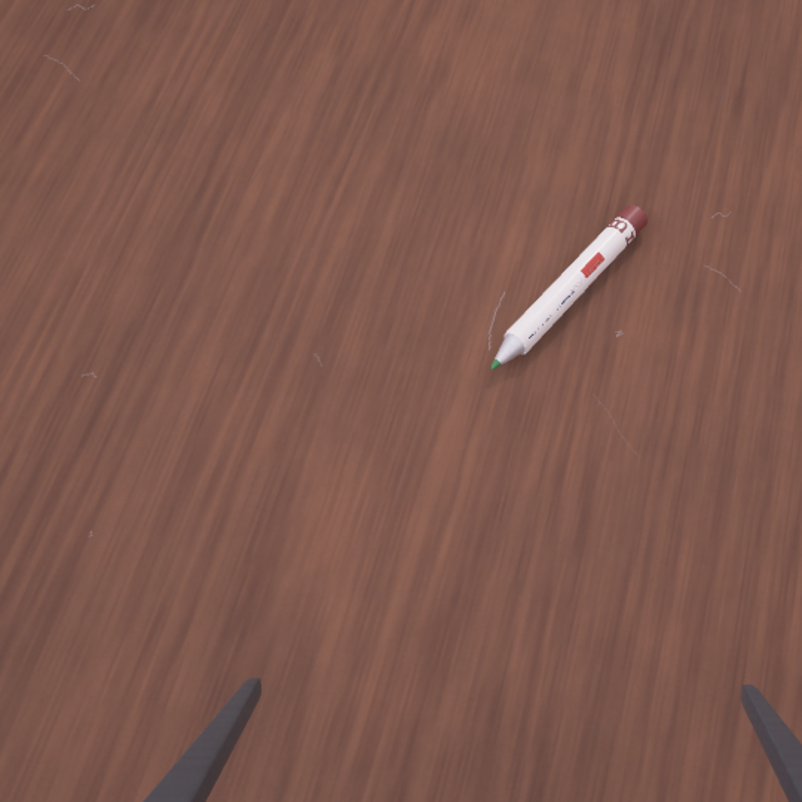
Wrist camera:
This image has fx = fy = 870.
1. The marker — how much sideways and how much up or down to line up? In cm, please. Answer in a sentence.
Move 3.2 cm to the right and 5.5 cm up.
2. Quick check: fingertips to the marker, along the approach axis, how far? In cm, please. Tell me briefly.
28.8 cm forward.
3. For alignment with the spot at pixel (379, 465), would you move the gripper left or right? Tell me briefly.
Looks like left.
4. Would the hand remain short of the spot at pixel (379, 465) following a 56 cm forward move along its axis? Answer yes or no.
No
